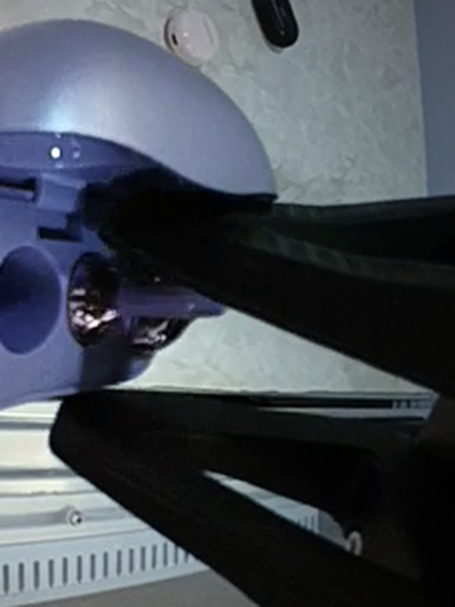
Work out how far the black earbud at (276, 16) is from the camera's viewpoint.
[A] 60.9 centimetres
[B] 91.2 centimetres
[A]
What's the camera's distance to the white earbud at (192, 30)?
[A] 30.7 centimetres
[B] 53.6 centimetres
[B]
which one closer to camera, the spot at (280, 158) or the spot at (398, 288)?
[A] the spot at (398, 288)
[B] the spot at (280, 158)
[A]
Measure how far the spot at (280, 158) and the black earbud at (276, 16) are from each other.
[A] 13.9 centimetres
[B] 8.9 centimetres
[A]
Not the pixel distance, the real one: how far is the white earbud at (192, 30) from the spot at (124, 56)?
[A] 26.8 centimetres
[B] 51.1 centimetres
[B]
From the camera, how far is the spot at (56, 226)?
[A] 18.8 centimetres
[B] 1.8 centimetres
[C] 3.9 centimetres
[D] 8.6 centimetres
[D]
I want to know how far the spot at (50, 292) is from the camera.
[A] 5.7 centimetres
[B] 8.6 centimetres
[B]
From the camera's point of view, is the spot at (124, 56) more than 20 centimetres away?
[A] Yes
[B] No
[B]
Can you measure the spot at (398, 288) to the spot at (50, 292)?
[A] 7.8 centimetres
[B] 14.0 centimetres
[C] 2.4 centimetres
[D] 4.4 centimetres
[D]
